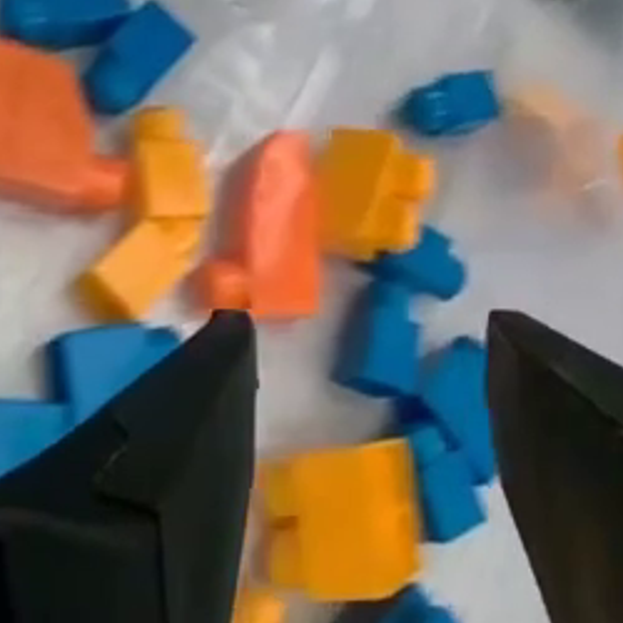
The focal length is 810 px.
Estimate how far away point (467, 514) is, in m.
0.413
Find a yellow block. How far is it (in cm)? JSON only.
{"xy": [340, 517], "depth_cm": 36.2}
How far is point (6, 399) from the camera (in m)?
0.325
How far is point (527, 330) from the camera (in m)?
0.097
